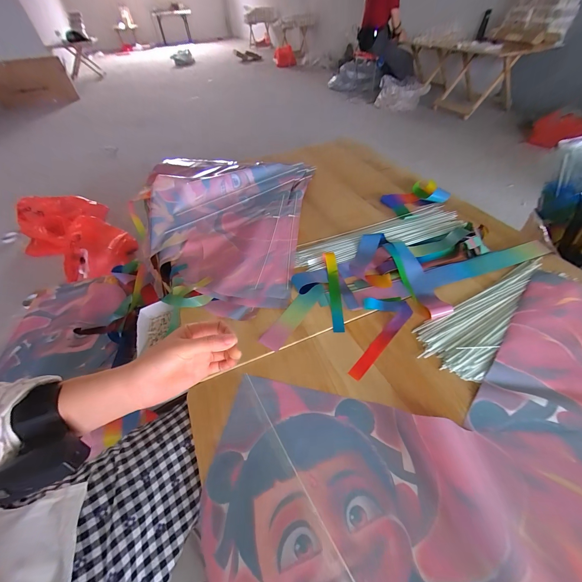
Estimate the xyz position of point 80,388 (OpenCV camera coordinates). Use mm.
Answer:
(-216, 100, 264)

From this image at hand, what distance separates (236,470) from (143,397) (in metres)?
0.154

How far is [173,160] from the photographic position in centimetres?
94.2

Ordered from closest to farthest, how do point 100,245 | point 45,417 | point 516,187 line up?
point 45,417 < point 100,245 < point 516,187

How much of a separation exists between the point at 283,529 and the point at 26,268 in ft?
6.892

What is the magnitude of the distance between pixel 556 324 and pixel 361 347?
33.1 cm

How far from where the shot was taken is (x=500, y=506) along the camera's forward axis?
0.289 metres

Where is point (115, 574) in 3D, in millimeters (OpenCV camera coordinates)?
(-185, 299, 269)

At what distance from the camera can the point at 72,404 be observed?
10.04 inches

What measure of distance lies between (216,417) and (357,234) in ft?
1.599

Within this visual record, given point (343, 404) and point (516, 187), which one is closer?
point (343, 404)

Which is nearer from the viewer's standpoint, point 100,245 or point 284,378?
point 284,378

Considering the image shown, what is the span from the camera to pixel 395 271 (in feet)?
1.724

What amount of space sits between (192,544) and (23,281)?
5.870ft

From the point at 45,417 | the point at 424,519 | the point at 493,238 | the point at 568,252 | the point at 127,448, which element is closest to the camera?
the point at 45,417

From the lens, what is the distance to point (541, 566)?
0.261m

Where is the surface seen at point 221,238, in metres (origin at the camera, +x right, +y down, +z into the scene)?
(-0.169, -0.128, 0.624)

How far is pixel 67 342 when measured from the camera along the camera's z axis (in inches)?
27.45

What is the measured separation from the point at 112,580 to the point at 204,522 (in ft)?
0.322

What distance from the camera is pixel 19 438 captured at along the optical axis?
24.0 centimetres

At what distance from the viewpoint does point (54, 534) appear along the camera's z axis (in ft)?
0.902

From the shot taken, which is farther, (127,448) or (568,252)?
(568,252)

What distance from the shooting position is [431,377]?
0.395 meters
